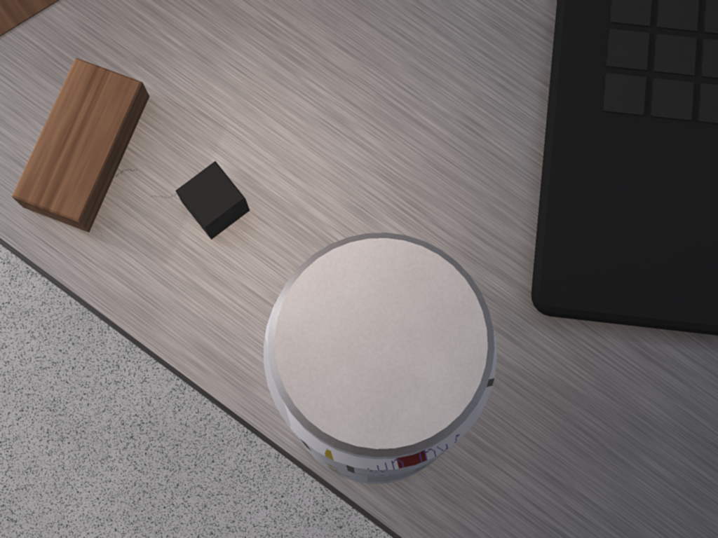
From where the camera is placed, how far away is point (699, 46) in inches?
18.94

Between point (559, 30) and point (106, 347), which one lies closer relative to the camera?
point (559, 30)

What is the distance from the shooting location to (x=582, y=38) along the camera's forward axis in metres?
0.48

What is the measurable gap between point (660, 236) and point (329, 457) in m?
0.20

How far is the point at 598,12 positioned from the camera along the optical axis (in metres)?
0.48

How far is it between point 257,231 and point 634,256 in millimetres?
149

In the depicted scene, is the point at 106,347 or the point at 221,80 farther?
the point at 106,347

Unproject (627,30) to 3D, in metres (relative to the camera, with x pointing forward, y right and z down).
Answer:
(0.483, 0.109, -0.096)

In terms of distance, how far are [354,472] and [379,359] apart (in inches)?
2.49

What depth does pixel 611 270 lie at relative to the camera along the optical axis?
1.516 ft

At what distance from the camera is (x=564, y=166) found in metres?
0.47

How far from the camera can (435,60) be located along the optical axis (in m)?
0.49

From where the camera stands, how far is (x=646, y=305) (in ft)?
1.51

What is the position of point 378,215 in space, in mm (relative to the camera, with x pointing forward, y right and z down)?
(479, 8, -22)

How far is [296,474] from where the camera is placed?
1176 millimetres

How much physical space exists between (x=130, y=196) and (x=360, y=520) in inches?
29.32

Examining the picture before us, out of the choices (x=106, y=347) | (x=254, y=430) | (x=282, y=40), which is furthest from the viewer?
(x=106, y=347)
